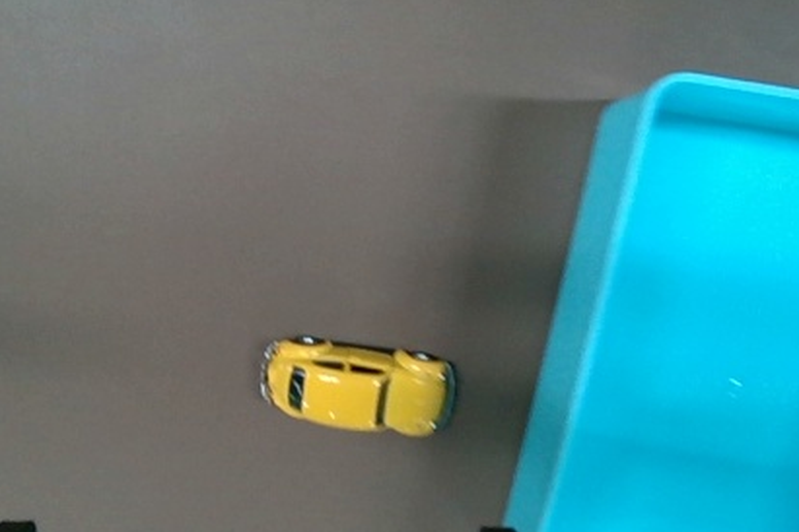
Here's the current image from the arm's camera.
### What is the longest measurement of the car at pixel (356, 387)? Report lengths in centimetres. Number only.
11.5

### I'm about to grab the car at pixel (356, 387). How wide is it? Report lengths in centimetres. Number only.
4.8

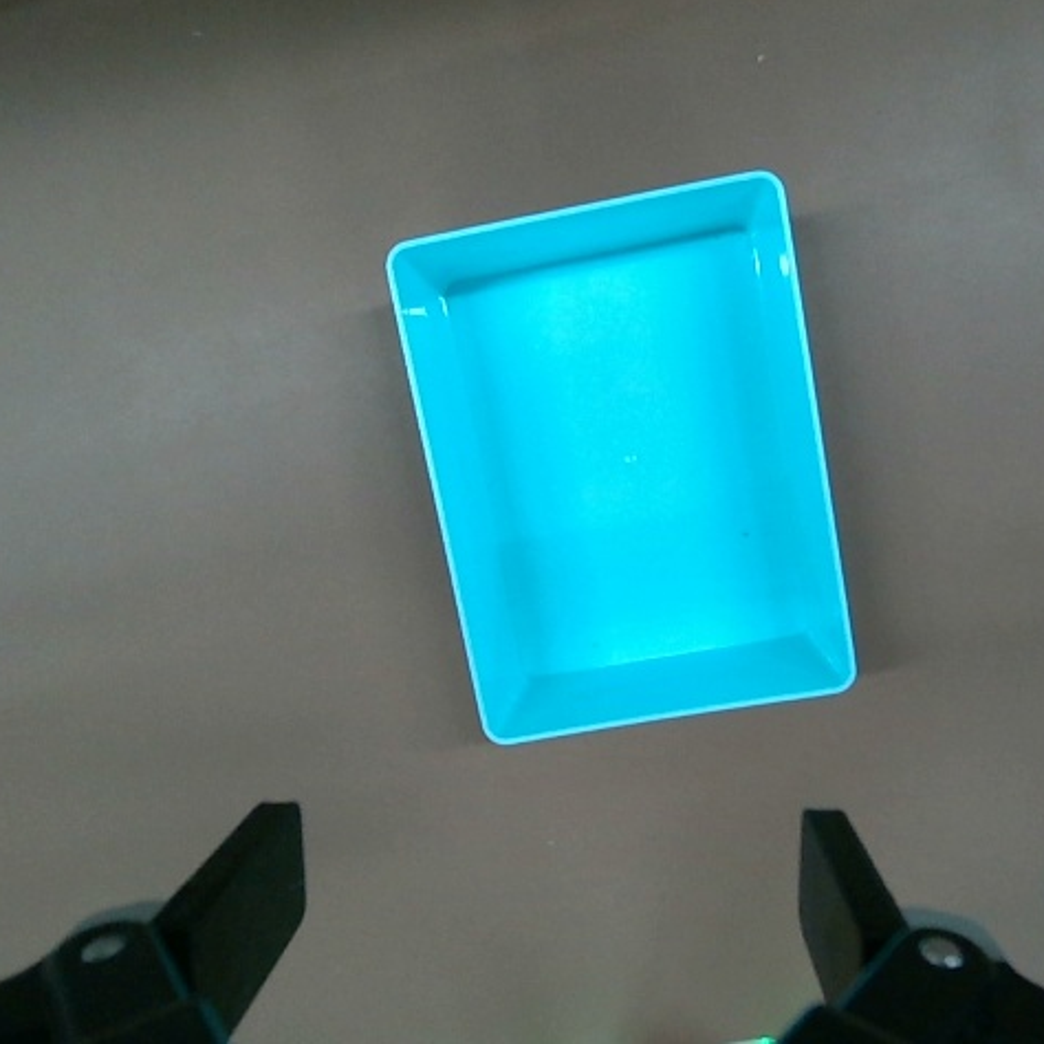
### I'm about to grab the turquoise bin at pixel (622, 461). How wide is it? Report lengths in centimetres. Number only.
24.0

